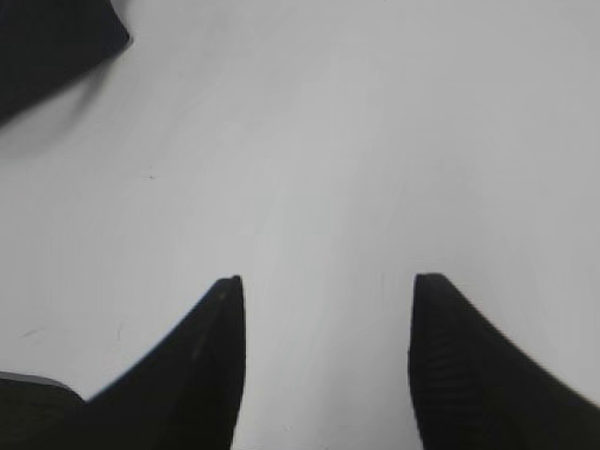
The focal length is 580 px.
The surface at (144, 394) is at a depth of 79 millimeters.
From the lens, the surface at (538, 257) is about 369 millimeters away.
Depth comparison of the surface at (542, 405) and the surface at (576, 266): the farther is the surface at (576, 266).
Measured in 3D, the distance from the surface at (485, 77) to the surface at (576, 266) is 171 millimeters.
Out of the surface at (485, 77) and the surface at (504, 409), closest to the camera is the surface at (504, 409).
